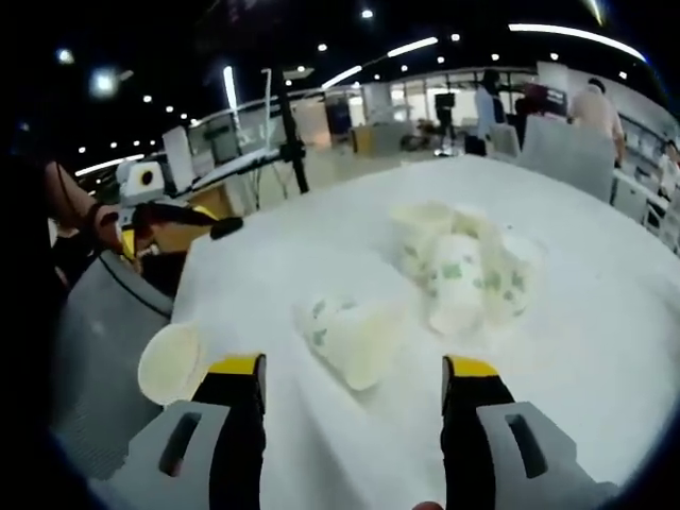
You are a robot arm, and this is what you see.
**Question:** Between the spot at x=329, y=155 and the spot at x=431, y=284, what's closest to the camera?
**Answer:** The spot at x=431, y=284

**Question:** Between the spot at x=270, y=307 and the spot at x=439, y=142, what's closest to the camera?
**Answer:** The spot at x=270, y=307

**Question:** Between the spot at x=493, y=183 and the spot at x=321, y=134, what's closest to the camera?
**Answer:** The spot at x=493, y=183

**Question:** the spot at x=244, y=132 further than 2 m from cam
True or false?
**Answer:** True

**Question:** What distance separates the spot at x=493, y=183 from the spot at x=431, y=284 (m)?
**Answer:** Around 0.5 m

